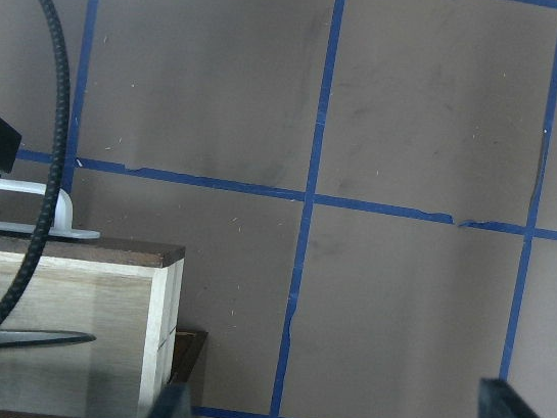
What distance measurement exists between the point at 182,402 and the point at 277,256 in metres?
0.361

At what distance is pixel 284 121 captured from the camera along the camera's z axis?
489 mm

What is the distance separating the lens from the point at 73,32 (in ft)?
1.583

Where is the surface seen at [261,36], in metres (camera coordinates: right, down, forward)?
(-0.017, -0.175, 0.485)

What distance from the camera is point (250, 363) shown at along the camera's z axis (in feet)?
1.635

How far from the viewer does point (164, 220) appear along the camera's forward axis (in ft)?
1.613

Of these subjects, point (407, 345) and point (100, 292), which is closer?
point (100, 292)

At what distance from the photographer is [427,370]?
0.502 metres

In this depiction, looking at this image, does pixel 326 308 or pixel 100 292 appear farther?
pixel 326 308

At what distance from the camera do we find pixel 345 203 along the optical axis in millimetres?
494

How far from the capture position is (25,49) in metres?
0.482

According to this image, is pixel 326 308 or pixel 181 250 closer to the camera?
pixel 181 250

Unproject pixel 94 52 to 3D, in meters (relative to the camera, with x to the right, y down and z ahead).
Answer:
(-0.184, -0.156, 0.483)

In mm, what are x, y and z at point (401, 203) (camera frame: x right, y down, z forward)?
(129, -5, 495)

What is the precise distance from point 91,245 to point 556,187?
459mm

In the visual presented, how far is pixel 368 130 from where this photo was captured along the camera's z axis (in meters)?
0.491

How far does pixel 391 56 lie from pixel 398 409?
37.3cm

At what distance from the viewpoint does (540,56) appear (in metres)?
0.490

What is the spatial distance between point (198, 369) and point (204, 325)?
4.7cm

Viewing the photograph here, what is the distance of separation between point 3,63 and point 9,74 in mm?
12

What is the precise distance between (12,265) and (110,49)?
234 millimetres
